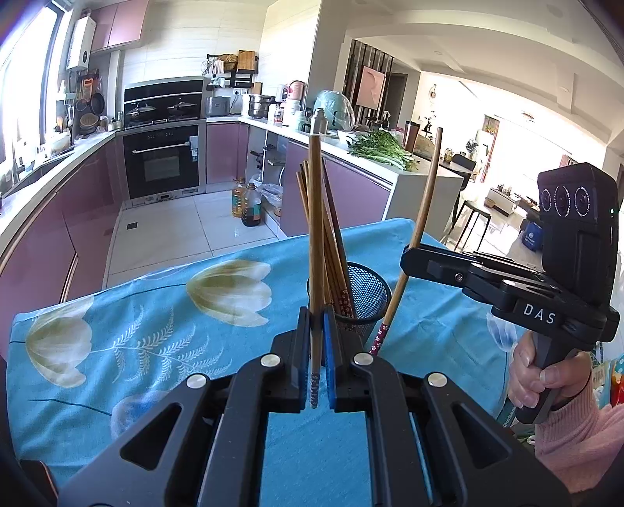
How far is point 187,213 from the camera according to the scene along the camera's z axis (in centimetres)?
190.0

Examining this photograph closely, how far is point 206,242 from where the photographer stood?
1.612 meters

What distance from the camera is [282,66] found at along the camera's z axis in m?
1.730

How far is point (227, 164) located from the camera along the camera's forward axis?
7.261ft

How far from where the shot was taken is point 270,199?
1.722 m

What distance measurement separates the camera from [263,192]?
1733 millimetres

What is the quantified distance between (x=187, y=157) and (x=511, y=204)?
16.647 ft

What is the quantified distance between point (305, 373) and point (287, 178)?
1472 millimetres

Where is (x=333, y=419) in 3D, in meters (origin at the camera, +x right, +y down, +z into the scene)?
(0.020, 0.173, 0.203)

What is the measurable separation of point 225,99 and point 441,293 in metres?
2.435

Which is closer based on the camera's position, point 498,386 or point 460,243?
point 498,386

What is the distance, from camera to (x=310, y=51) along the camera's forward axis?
1.354 m

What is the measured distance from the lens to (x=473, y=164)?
2.169m

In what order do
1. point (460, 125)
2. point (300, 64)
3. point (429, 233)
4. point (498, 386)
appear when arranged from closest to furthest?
point (498, 386) → point (429, 233) → point (300, 64) → point (460, 125)

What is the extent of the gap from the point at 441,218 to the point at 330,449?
3.837ft

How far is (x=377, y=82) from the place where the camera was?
10.023 ft

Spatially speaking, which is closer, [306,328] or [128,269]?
[306,328]

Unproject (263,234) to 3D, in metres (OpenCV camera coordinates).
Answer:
(-0.390, -0.135, 1.813)

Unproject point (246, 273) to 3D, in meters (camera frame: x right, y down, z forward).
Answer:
(-0.103, 0.033, 0.355)

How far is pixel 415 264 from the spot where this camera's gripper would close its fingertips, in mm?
71

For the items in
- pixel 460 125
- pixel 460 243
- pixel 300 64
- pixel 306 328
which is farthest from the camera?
pixel 460 125

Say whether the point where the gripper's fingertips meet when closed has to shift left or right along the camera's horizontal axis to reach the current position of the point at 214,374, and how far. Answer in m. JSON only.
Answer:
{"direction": "left", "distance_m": 0.109}

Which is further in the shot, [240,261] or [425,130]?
[425,130]

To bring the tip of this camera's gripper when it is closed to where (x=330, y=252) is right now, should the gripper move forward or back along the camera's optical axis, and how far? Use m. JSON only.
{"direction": "forward", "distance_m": 0.119}

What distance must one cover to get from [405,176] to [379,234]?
1.236 ft

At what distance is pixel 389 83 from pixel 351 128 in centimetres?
296.9

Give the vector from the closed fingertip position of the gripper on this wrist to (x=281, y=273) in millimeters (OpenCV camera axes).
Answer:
(-51, -1, 241)
